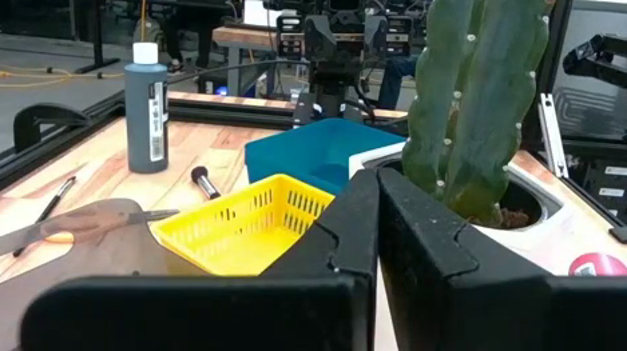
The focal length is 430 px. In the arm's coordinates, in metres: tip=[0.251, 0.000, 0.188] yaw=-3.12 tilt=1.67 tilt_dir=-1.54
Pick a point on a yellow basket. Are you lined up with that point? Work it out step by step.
Yellow basket: pixel (233, 235)
Going straight down, the gripper lands: below the image
Error right in the image ≈ -0.098 m
Error up in the image ≈ 0.269 m
Image right, in the arm's axes = (cos(yaw), sin(yaw)) = (cos(-3.12), sin(-3.12)) = (-1.000, -0.022)
Image up, in the arm's axes = (-sin(yaw), cos(yaw)) = (0.022, -1.000)
Move = error right × image right + error up × image up = -0.098 × (-1.000, -0.022) + 0.269 × (0.022, -1.000) = (0.104, -0.267) m
New position = tip + move = (0.251, 0.000) + (0.104, -0.267) = (0.355, -0.267) m
Distance to move = √(0.104² + (-0.267)²) = 0.287 m
Lined up (within 0.02 m)? 0.287 ≥ 0.02, so no
